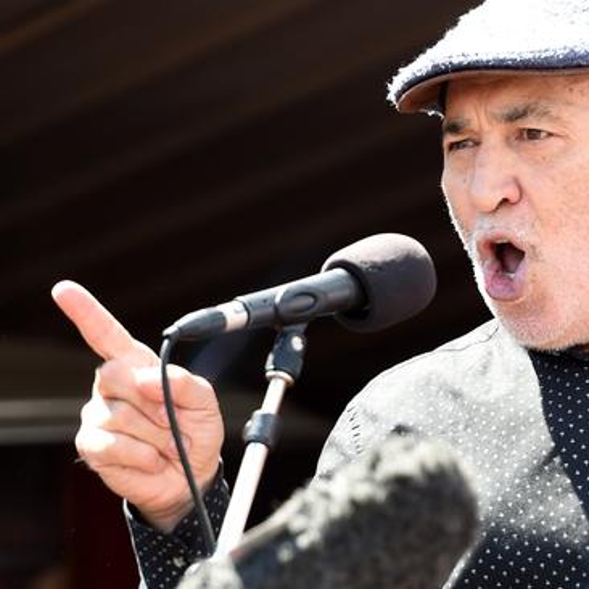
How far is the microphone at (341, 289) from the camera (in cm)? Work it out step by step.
Opposite edges: (172, 339), (413, 238)
Real size across the view ≈ 30.0 cm
Apparent size = sqrt((413 - 172)^2 + (339 - 238)^2) = 261 px
Focal length ≈ 4160 px
Depth = focal length * real size / apparent size = 4160 * 30.0 / 261 = 478.2 cm
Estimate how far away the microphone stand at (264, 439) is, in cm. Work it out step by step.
Opposite edges: (297, 324), (220, 556)
Real size across the view ≈ 26.3 cm
Apparent size = sqrt((297 - 220)^2 + (556 - 324)^2) = 244 px
Depth = focal length * real size / apparent size = 4160 * 26.3 / 244 = 448.4 cm
